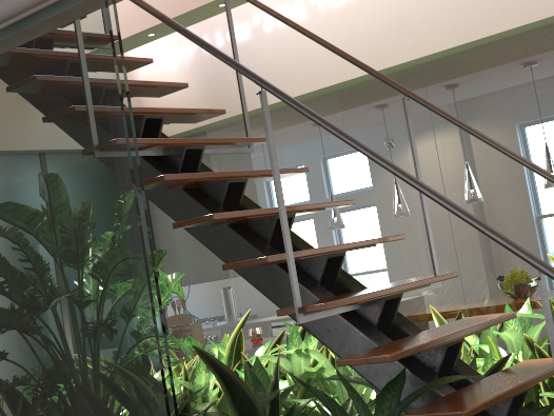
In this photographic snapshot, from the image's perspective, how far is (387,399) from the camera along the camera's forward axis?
2793mm

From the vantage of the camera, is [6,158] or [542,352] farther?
[542,352]

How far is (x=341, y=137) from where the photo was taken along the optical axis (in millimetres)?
2642

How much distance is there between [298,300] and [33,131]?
1113 millimetres

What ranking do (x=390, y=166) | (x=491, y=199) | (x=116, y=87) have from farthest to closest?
1. (x=491, y=199)
2. (x=116, y=87)
3. (x=390, y=166)

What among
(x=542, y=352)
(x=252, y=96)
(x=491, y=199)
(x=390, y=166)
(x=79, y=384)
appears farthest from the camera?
(x=252, y=96)

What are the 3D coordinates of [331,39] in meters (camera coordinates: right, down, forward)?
(0.31, -0.96, 5.26)

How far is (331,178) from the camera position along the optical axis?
552cm

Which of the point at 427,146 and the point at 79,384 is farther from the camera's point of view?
the point at 427,146

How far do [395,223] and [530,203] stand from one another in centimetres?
84

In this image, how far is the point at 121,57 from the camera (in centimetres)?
296

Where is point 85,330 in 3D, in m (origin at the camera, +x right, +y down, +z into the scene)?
(-0.61, 0.39, 3.09)

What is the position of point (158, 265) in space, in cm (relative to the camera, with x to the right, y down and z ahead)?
(-58, 28, 466)

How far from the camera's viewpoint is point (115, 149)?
294 centimetres

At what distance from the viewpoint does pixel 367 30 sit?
5097 millimetres

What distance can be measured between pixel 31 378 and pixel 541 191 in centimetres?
263

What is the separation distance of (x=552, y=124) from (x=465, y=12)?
0.73 m

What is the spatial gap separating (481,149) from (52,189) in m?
2.49

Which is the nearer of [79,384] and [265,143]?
[79,384]

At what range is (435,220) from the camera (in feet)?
16.6

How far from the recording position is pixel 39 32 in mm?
3161

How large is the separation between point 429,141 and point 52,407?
103 inches

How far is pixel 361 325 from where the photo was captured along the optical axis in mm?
3019
